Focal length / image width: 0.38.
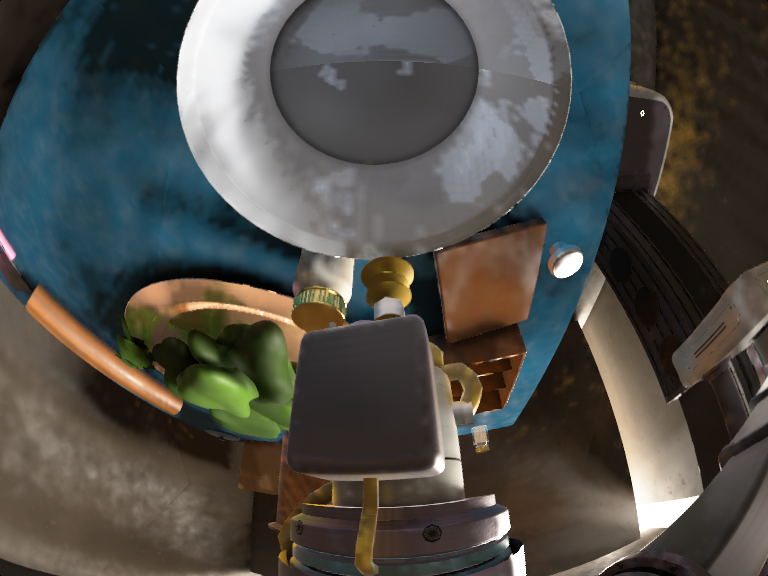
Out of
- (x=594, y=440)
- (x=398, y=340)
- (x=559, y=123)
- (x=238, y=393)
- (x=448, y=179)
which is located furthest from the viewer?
(x=594, y=440)

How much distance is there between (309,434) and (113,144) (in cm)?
34.5

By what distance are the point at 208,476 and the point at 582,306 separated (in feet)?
8.472

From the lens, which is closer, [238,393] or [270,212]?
[270,212]

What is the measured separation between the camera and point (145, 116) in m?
0.169

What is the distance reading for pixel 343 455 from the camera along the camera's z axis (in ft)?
0.158

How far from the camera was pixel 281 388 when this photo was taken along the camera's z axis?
0.373 m

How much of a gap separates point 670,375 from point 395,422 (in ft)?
2.804

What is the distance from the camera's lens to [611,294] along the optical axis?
140.0cm

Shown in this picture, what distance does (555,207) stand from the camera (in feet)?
0.873

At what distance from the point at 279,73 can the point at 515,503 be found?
1846mm

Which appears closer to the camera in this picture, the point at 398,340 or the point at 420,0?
the point at 398,340

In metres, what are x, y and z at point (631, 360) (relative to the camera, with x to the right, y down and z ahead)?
(1.448, 0.424, 1.214)

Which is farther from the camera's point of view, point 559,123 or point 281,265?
point 281,265

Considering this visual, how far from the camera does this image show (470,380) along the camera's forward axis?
3.52 inches

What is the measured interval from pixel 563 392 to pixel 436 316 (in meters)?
1.632

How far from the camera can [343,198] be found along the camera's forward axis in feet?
0.614

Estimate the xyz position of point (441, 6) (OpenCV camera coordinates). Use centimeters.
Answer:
(4.1, -19.9, 13.2)

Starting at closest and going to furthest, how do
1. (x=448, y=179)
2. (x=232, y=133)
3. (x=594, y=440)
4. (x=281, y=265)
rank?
1. (x=232, y=133)
2. (x=448, y=179)
3. (x=281, y=265)
4. (x=594, y=440)

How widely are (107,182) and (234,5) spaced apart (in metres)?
0.289

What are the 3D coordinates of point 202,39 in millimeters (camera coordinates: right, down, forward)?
(-75, -103, 70)

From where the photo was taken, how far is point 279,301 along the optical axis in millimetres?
337

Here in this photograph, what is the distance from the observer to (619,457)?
108.9cm
